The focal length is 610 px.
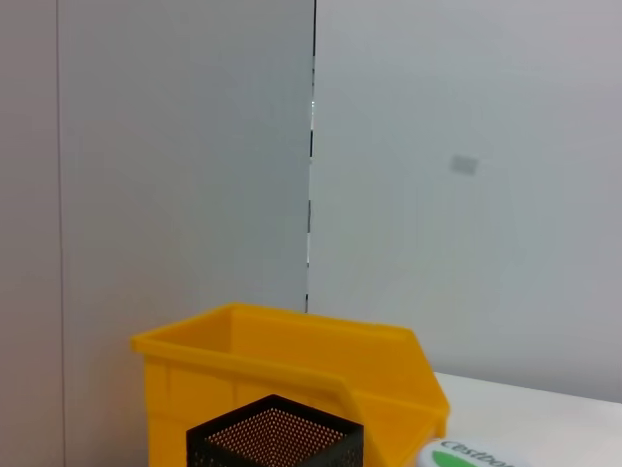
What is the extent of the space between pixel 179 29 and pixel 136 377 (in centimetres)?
31.7

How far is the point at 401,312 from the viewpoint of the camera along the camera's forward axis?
79.6cm

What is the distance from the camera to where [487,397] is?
685 millimetres

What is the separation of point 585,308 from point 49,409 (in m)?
0.59

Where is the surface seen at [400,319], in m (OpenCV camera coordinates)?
(0.117, 0.113, 0.797)

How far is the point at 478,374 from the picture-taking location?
77.4 cm

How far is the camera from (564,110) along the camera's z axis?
0.71 meters

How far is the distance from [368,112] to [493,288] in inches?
10.63

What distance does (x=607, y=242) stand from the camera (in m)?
0.71

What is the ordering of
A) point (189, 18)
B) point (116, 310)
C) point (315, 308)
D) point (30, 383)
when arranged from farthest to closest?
point (315, 308) → point (189, 18) → point (116, 310) → point (30, 383)

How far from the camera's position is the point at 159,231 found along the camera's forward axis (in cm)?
55.1

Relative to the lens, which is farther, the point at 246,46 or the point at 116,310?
the point at 246,46

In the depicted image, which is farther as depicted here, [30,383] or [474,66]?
[474,66]

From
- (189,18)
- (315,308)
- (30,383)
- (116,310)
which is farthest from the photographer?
(315,308)

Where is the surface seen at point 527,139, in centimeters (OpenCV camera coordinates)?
(25.5, -11.1, 72.5)

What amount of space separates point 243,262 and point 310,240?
161 mm

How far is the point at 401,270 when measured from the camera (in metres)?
0.79

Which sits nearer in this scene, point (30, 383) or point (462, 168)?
point (30, 383)

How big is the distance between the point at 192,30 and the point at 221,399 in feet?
1.13

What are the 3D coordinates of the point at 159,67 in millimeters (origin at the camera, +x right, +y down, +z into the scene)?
(-134, -147, 540)

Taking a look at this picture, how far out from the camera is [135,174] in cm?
52.1

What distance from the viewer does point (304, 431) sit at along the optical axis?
1.203 feet

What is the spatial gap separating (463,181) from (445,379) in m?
0.24
